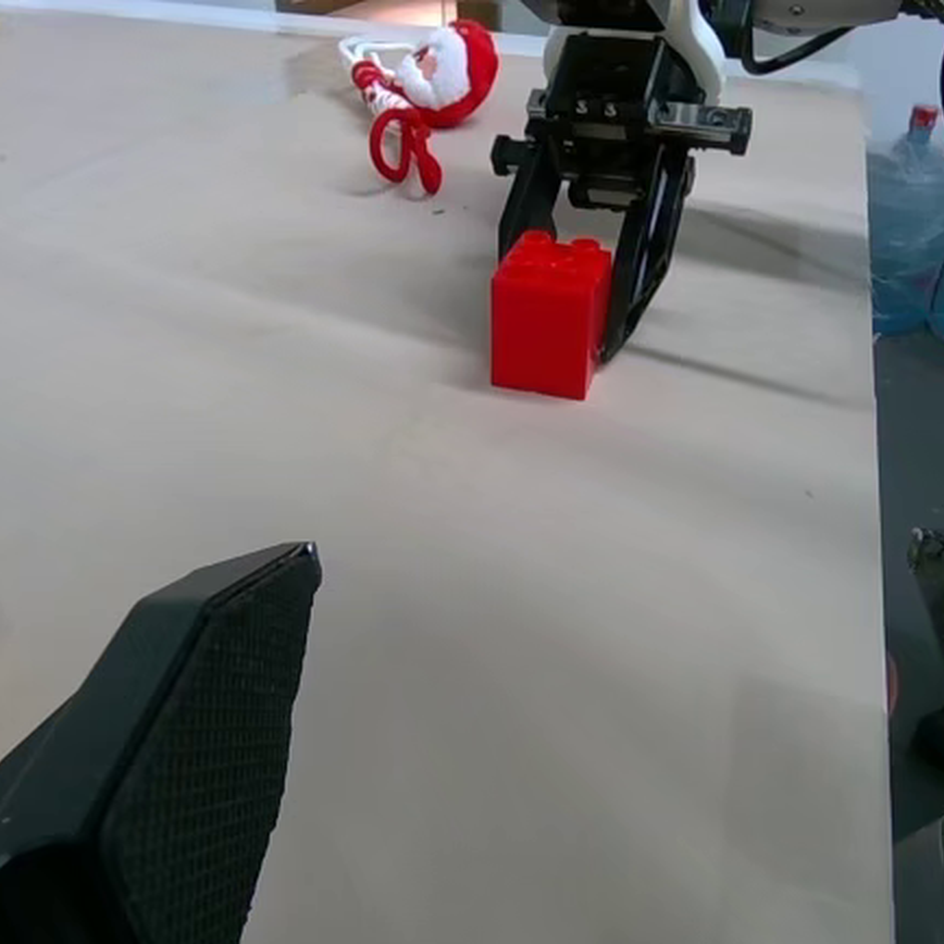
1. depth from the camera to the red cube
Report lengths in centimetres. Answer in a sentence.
The image puts the red cube at a depth of 25.8 centimetres.
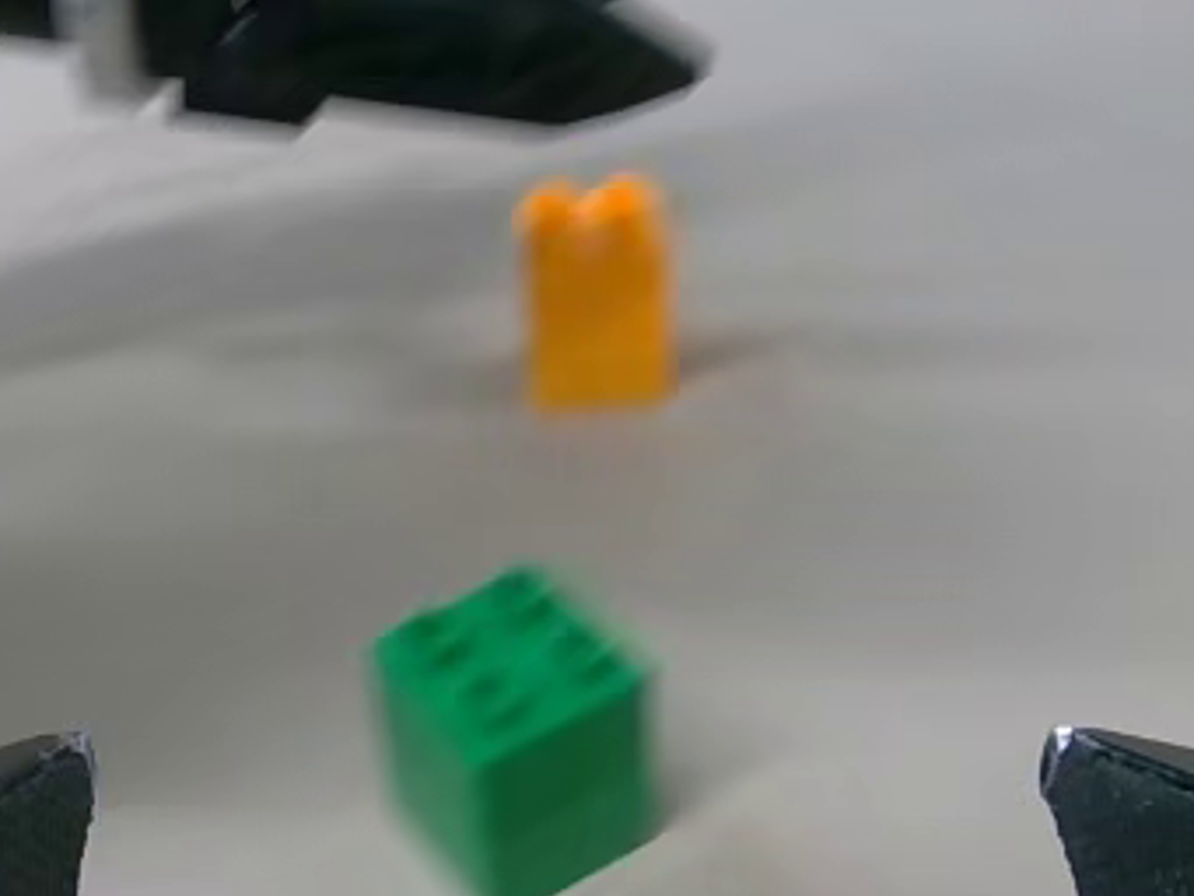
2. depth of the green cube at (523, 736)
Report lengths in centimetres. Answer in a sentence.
The image puts the green cube at (523, 736) at a depth of 18.1 centimetres.
